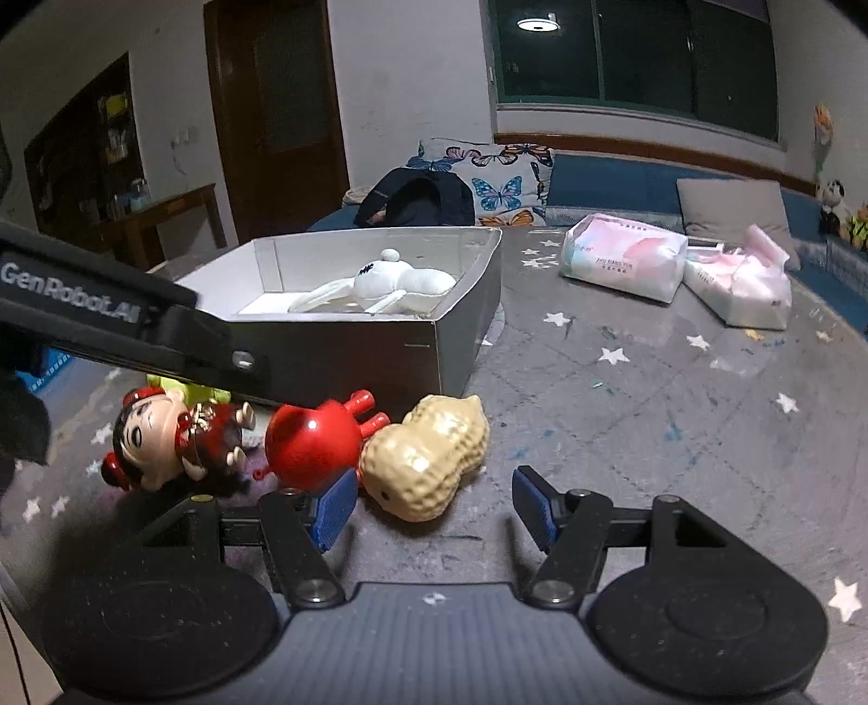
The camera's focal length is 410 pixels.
For grasp planning: is the width of the tan peanut toy at pixel (414, 463) more than 0.071 meters? Reply YES or NO.
NO
From the red round toy at pixel (308, 444), in which camera directions and by how much does the tan peanut toy at pixel (414, 463) lie? Left/right, up/down, forward/back please.
Right: 0.046 meters, down: 0.005 meters, back: 0.010 meters
Which is it for the white plush rabbit to reach the dark backpack at pixel (414, 197): farther from the camera, or closer to it?
Farther
